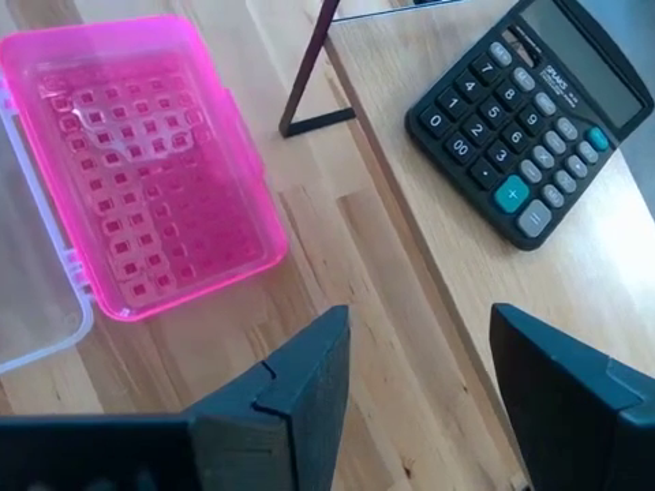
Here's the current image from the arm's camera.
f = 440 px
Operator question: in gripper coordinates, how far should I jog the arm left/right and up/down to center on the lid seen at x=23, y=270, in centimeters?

The in-plane displacement from the gripper axis to the lid seen at x=23, y=270 amounts to 25.8 cm to the left and 6.5 cm down.

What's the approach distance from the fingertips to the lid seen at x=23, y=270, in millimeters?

I'd say 179 mm.

